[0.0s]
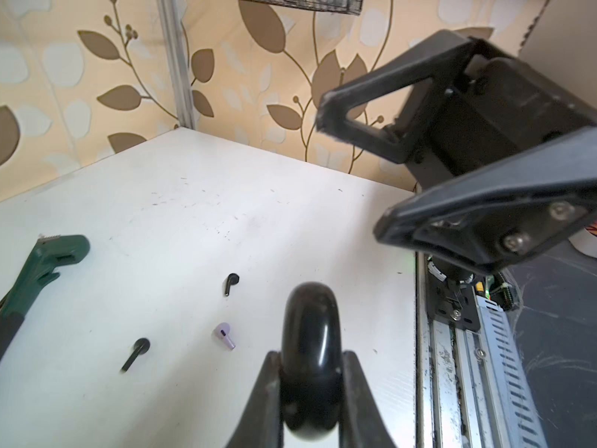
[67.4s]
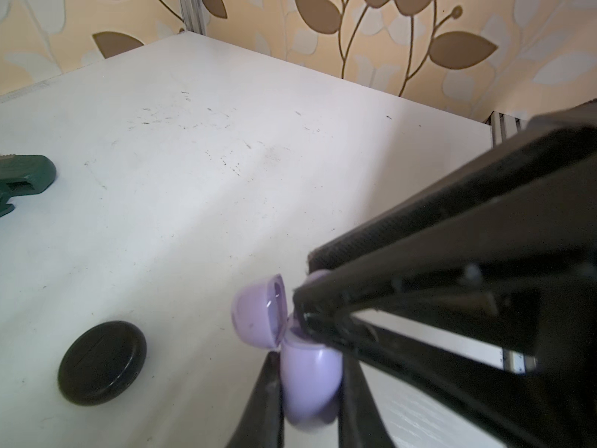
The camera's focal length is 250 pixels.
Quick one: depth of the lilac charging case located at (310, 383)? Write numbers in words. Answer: seven centimetres
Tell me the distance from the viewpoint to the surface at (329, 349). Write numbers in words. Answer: seven centimetres
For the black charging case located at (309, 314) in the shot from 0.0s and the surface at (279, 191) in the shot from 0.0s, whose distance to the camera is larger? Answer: the surface at (279, 191) in the shot from 0.0s
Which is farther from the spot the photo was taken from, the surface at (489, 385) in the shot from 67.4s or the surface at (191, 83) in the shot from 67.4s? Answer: the surface at (191, 83) in the shot from 67.4s
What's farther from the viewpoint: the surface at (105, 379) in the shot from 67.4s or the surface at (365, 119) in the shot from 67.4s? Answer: the surface at (365, 119) in the shot from 67.4s
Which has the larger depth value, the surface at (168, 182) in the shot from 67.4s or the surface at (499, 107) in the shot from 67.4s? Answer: the surface at (499, 107) in the shot from 67.4s
